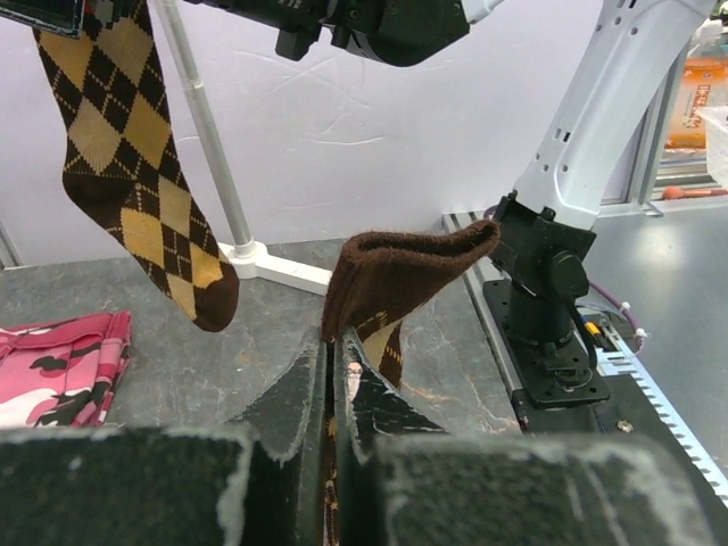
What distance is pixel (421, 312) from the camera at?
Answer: 582 mm
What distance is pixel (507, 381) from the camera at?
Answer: 480 mm
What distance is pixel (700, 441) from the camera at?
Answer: 408 mm
